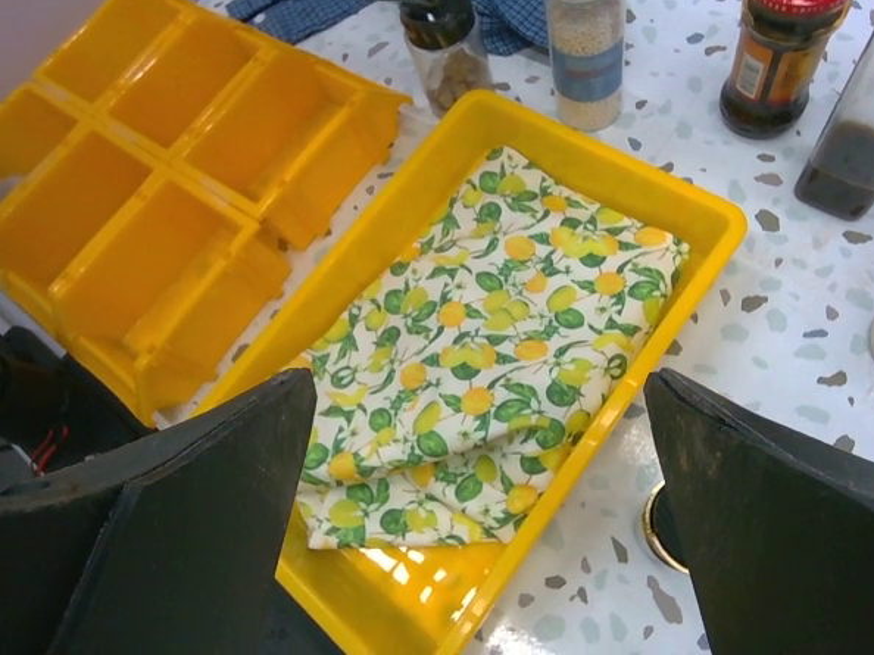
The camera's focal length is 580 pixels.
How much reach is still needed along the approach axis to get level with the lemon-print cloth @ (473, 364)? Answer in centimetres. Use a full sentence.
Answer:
Measured along the approach axis, the fingertips are short of the lemon-print cloth @ (473, 364) by 14 centimetres.
